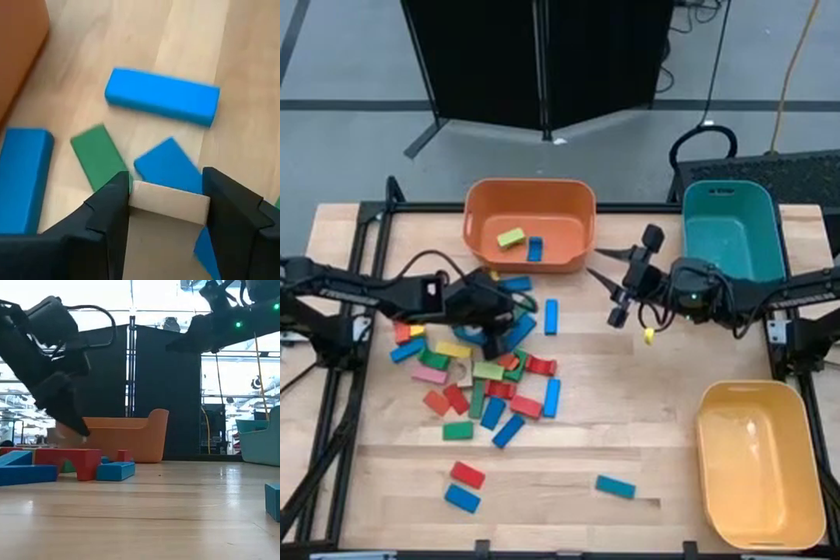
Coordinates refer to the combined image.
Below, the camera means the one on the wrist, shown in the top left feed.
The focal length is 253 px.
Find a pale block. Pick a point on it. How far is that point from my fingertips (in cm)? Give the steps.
Where the fingertips would meet: at (161, 186), depth ≈ 11.0 cm
Pale block: at (169, 204), depth ≈ 9.0 cm
Ahead = object depth − fingertip depth = 9.0 − 11.0 = -2.0 cm
Right of the fingertips ≈ 0.1 cm
Down from the fingertips ≈ 0.3 cm
Distance = √(ahead² + right² + down²) = √((-2.0)² + 0.1² + 0.3²) = 2.0 cm
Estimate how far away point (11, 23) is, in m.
0.161
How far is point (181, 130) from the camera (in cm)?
17.5
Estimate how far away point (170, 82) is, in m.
0.173
